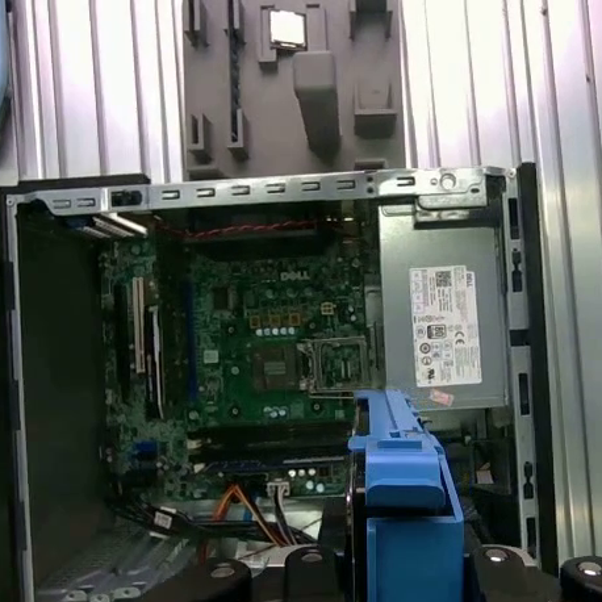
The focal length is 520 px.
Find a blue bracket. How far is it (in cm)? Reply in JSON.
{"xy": [414, 518], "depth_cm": 11.9}
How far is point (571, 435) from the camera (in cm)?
50.2
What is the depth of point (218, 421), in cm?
47.6
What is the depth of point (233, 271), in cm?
48.0
